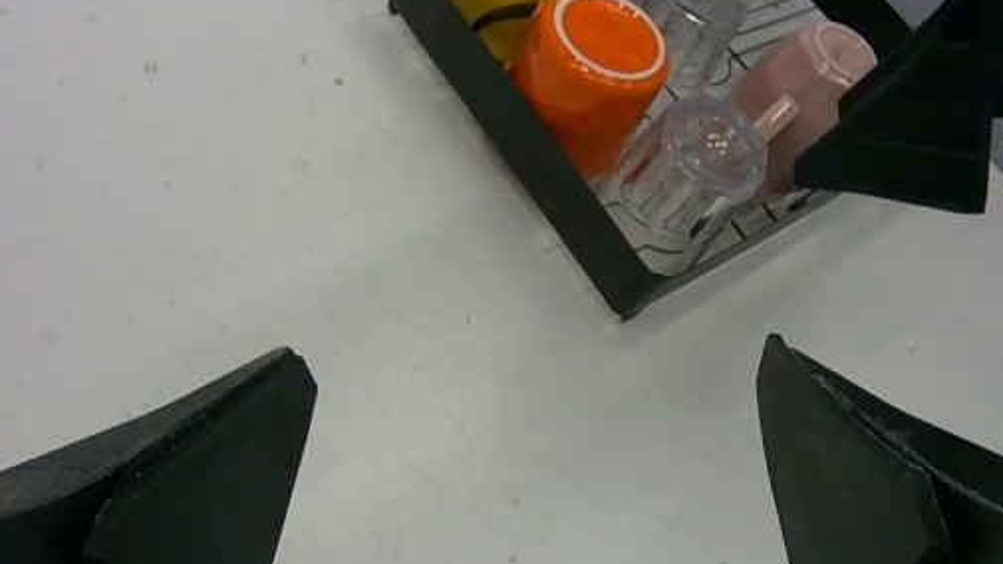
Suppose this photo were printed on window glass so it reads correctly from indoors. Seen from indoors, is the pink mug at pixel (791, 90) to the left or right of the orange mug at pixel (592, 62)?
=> right
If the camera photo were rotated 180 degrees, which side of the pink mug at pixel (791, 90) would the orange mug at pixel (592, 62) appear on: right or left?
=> right
